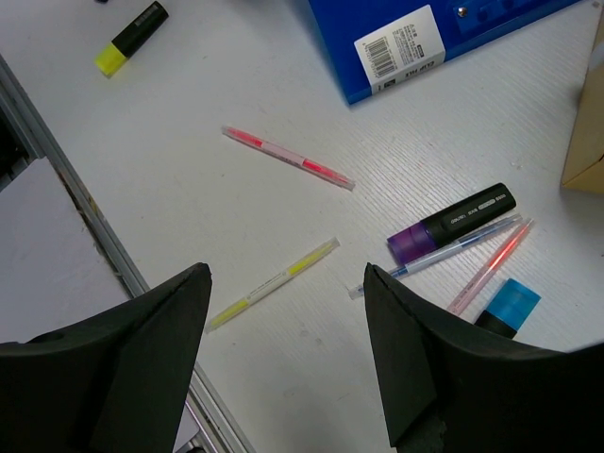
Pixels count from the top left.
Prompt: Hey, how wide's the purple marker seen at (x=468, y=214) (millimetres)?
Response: I'd put it at 26 millimetres.

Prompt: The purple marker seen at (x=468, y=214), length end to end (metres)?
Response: It measures roughly 0.105 metres.

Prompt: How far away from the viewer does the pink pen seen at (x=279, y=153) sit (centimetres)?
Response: 36.5 centimetres or so.

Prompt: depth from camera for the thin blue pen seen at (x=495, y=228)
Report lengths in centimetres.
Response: Around 30.1 centimetres.

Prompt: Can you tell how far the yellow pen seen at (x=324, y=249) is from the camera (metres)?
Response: It's roughly 0.338 metres from the lens.

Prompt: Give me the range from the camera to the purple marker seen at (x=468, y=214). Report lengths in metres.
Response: Around 0.300 metres.

